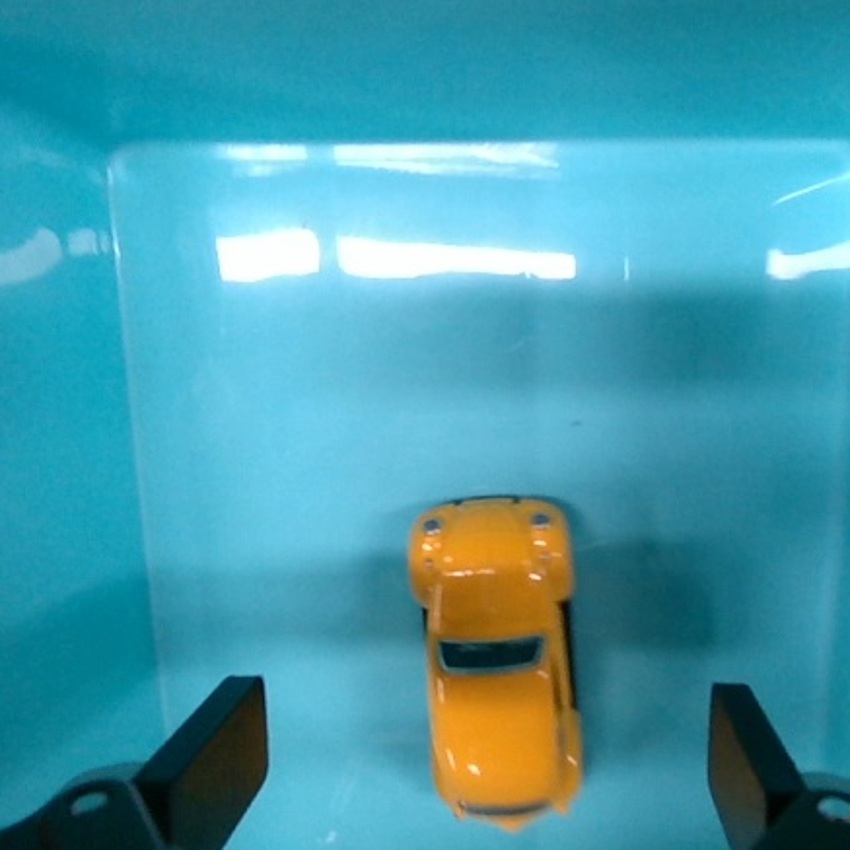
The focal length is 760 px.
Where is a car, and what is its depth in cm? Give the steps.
Position in the image: (498, 677)
Edges: (484, 499), (517, 828)
Size in the image = √((517 - 484)² + (828 - 499)²) = 331 px
True size ≈ 9.7 cm
Depth = focal length · true size / size in the image = 760 · 9.7 / 331 = 22.3 cm
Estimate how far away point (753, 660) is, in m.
0.247
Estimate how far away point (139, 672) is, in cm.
24.0
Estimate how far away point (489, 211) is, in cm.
22.2
